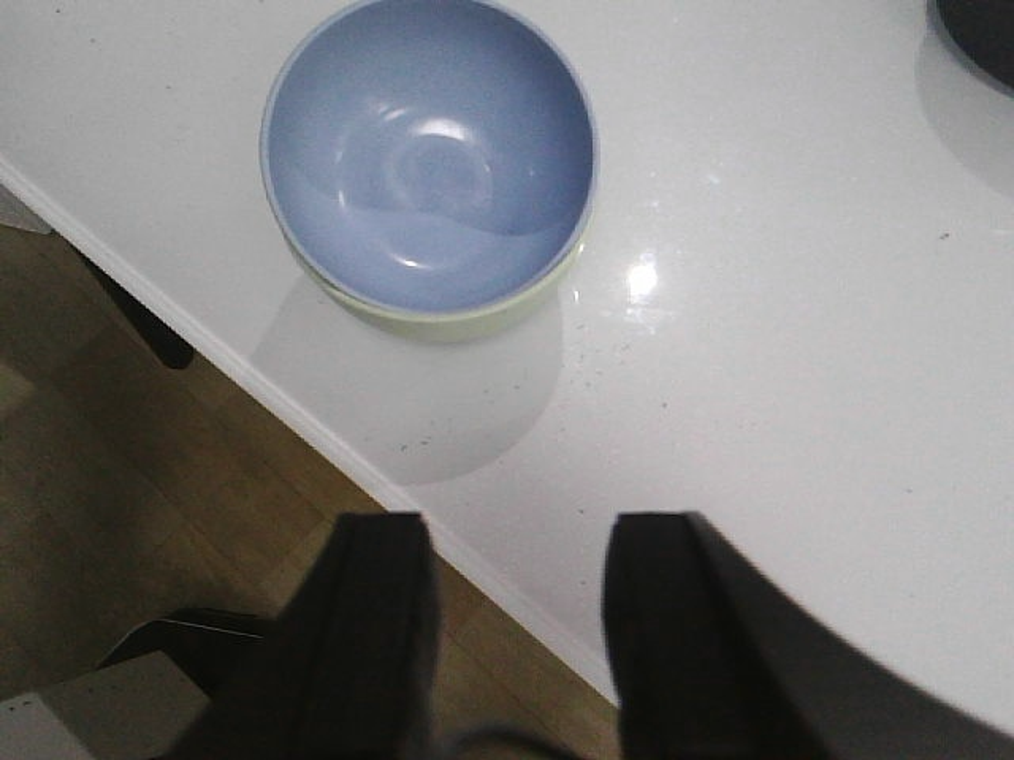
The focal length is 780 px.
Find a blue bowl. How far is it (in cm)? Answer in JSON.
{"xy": [428, 135], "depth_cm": 36.8}
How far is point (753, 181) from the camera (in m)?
0.400
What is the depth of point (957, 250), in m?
0.380
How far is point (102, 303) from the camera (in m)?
1.232
